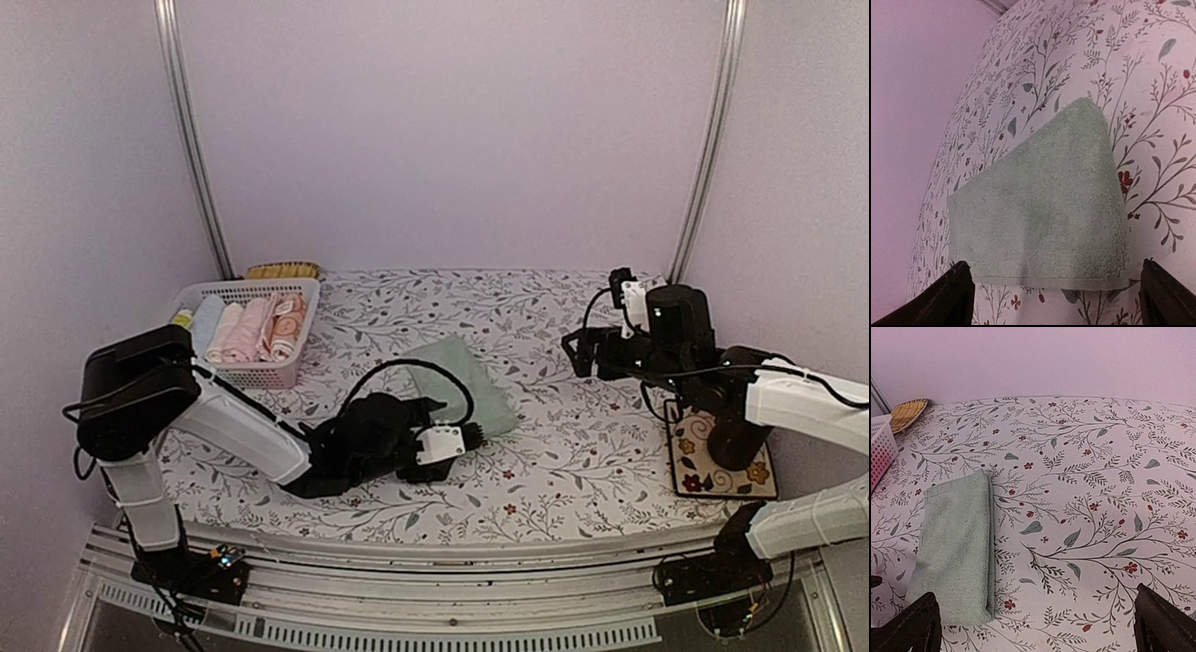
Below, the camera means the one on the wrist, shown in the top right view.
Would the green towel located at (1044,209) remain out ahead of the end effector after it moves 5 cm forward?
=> Yep
